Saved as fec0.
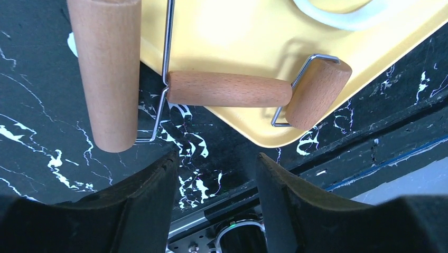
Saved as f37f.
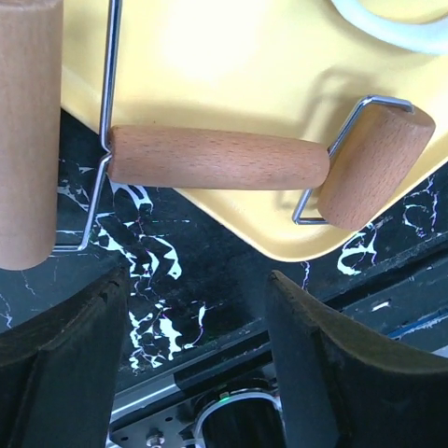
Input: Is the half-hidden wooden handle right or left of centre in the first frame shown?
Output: right
